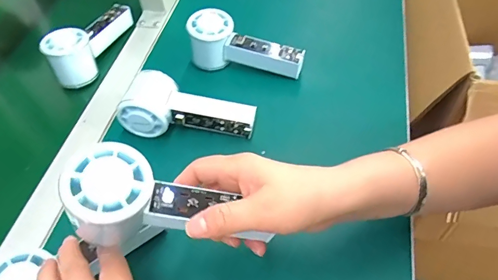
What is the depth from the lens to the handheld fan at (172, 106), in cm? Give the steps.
Opposite edges: (126, 92), (250, 138)
Real size parallel to the image plane ~ 15.0 cm
Size in the image = sqrt((250 - 126)**2 + (138 - 92)**2) = 132 px
Focal length ~ 390 px
Depth = focal length * real size / size in the image = 390 * 15.0 / 132 = 44.3 cm
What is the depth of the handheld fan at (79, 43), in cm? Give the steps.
Opposite edges: (39, 51), (131, 11)
Real size parallel to the image plane ~ 13.8 cm
Size in the image = sqrt((131 - 39)**2 + (51 - 11)**2) = 100 px
Depth = focal length * real size / size in the image = 390 * 13.8 / 100 = 53.8 cm
